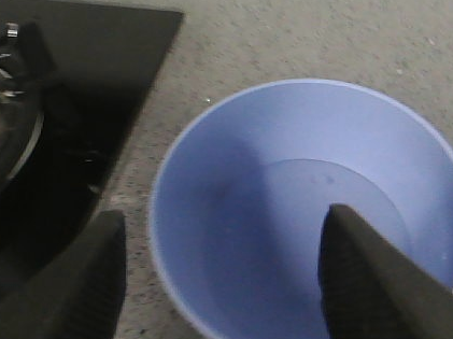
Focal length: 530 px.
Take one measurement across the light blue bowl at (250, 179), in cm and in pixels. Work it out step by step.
Actual size ≈ 14.8 cm
Opposite edges: (174, 302), (439, 134)
Apparent size = √((439 − 174)² + (302 − 134)²) = 314 px
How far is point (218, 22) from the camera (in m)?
0.440
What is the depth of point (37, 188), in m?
0.348
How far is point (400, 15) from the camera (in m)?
0.418
